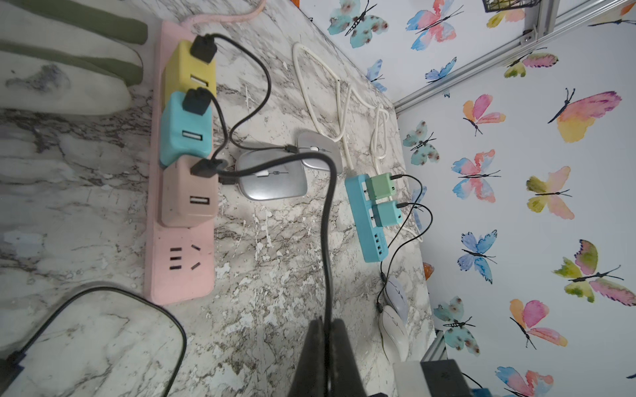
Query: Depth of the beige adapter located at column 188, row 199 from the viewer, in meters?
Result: 0.144 m
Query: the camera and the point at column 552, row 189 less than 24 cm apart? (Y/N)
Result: N
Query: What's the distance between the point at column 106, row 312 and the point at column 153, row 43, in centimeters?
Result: 22.2 cm
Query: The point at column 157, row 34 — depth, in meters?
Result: 0.217 m
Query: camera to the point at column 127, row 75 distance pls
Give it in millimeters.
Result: 182 mm
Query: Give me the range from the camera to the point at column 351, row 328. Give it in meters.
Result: 0.364 m
